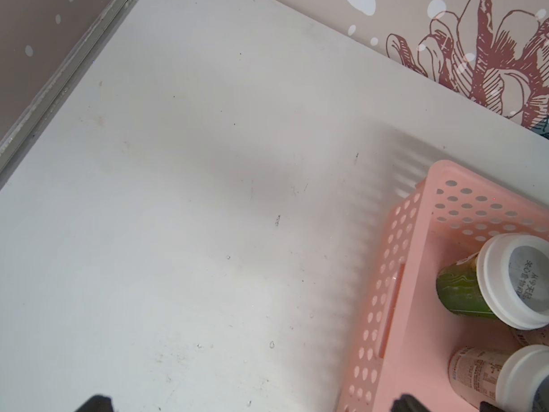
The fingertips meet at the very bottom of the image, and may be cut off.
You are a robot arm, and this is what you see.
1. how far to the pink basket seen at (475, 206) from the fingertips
278 mm.
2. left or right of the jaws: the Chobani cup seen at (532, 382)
Right.
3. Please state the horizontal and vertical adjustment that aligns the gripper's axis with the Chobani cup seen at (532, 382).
Right: 182 mm, down: 82 mm.
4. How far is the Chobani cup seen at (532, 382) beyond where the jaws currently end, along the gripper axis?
73 mm.
